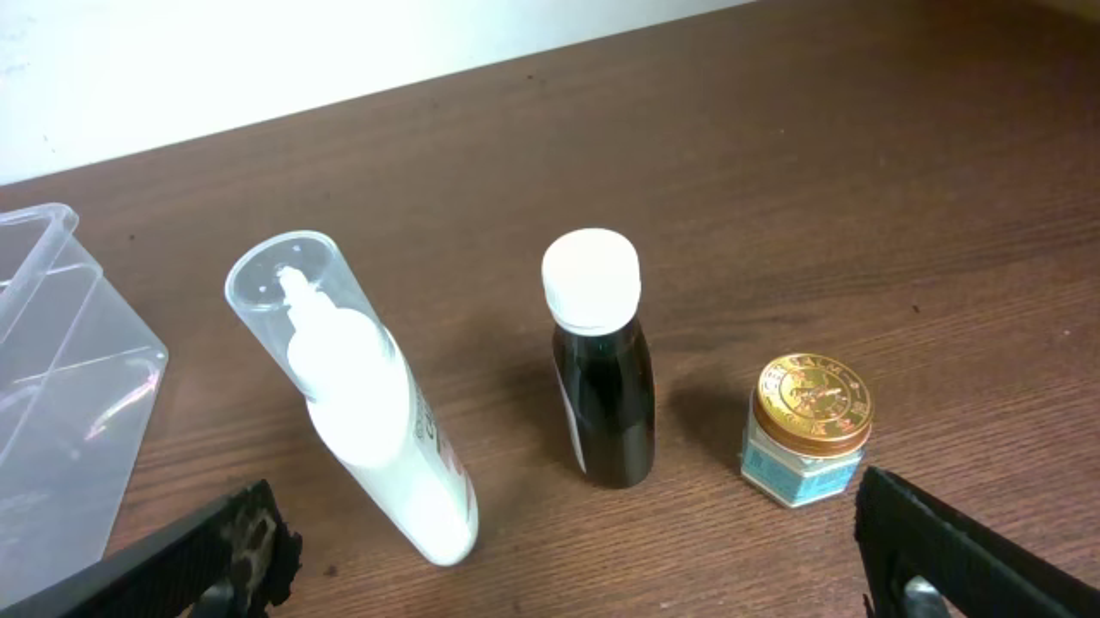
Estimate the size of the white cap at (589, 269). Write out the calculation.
Real span ≈ 3.4 cm
Endpoints: (582, 231), (603, 334)
Span in pixels = √((603 - 582)² + (334 - 231)²) = 105 px
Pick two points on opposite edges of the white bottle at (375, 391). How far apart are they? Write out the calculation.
Real span ≈ 3.0 cm
Endpoints: (318, 430), (408, 369)
Span in pixels = √((408 - 318)² + (430 - 369)²) = 109 px
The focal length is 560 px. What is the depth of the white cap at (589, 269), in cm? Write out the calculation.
Depth = focal length · real span / span in pixels = 560 · 3.4 / 105 = 18.1 cm
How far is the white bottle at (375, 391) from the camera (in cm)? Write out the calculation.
Depth = focal length · real span / span in pixels = 560 · 3.0 / 109 = 15.4 cm
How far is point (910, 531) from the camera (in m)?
0.075
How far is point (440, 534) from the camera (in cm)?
20.2
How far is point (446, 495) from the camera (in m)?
0.192
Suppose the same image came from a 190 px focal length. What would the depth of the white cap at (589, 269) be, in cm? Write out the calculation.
Depth = focal length · real span / span in pixels = 190 · 3.4 / 105 = 6.2 cm
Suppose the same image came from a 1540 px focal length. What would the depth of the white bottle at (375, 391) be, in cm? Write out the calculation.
Depth = focal length · real span / span in pixels = 1540 · 3.0 / 109 = 42.4 cm
